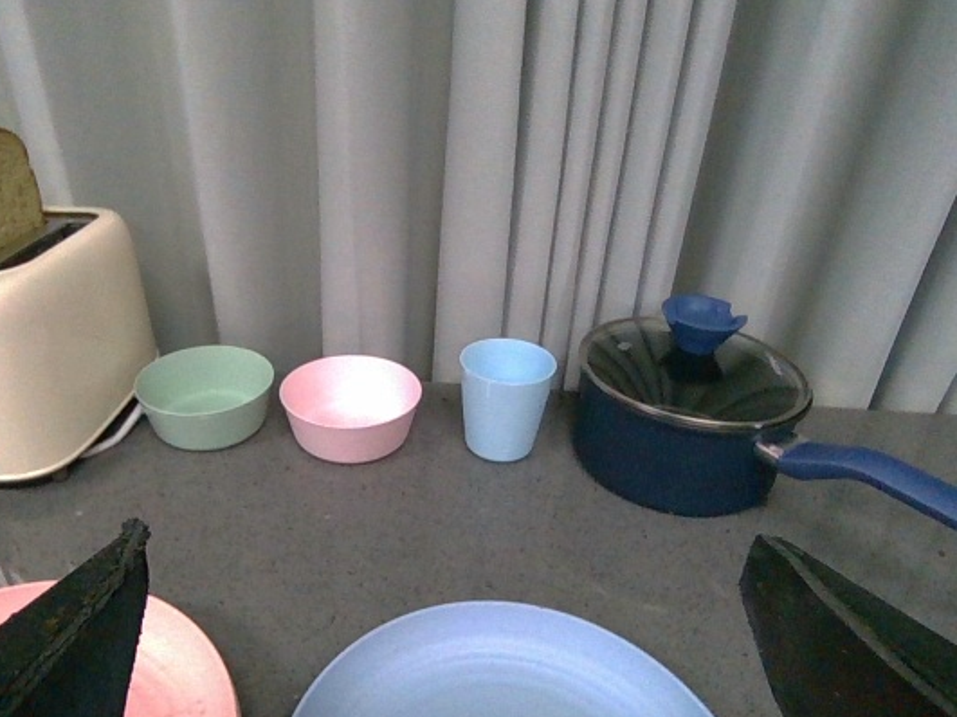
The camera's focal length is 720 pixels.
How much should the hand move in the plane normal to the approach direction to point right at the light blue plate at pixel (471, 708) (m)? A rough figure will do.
0.04 to the right / 0.27 down
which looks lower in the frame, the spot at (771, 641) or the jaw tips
the spot at (771, 641)
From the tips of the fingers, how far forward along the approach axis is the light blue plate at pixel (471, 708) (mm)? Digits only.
175
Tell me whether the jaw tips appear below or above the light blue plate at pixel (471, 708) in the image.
above
